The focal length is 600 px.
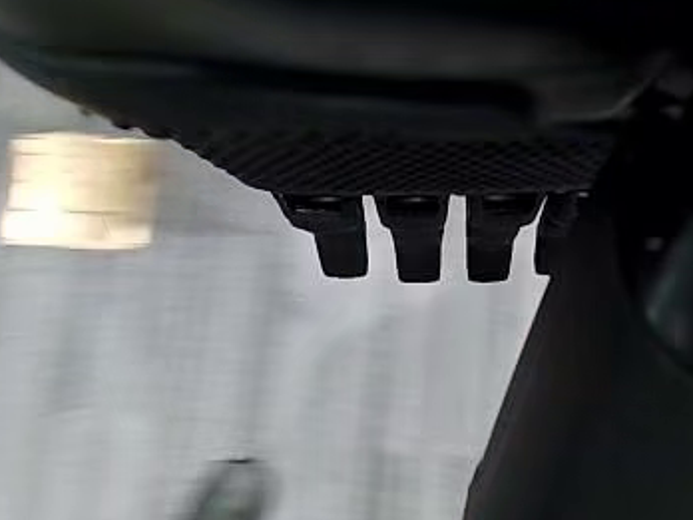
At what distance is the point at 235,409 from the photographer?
0.656 m

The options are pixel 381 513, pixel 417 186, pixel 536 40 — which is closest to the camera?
pixel 536 40

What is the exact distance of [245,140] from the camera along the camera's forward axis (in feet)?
0.259

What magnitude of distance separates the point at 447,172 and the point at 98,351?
0.672 m

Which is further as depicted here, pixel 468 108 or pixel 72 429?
pixel 72 429

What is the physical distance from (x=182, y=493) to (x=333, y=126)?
0.649 m

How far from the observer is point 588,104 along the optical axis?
58 millimetres

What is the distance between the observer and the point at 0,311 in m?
0.708

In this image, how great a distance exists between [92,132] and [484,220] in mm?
711

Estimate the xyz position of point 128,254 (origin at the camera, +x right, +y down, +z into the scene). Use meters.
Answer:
(-0.230, 0.000, 0.715)

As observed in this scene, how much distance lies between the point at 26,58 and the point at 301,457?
61.3 cm

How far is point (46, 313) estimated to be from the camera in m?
0.704

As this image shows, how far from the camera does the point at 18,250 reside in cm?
72.9

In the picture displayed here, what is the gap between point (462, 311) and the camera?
0.667 meters

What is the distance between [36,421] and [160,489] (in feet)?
0.474

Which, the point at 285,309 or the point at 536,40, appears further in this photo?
the point at 285,309

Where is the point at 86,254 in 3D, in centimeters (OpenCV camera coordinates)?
(-27.3, 0.0, 71.9)

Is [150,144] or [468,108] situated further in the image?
[150,144]

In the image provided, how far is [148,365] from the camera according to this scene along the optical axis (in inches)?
26.68

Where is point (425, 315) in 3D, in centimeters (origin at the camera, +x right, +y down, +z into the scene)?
(8.8, 6.3, 66.8)

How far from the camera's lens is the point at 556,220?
127 millimetres

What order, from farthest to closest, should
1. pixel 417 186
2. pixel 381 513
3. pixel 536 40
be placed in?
pixel 381 513, pixel 417 186, pixel 536 40
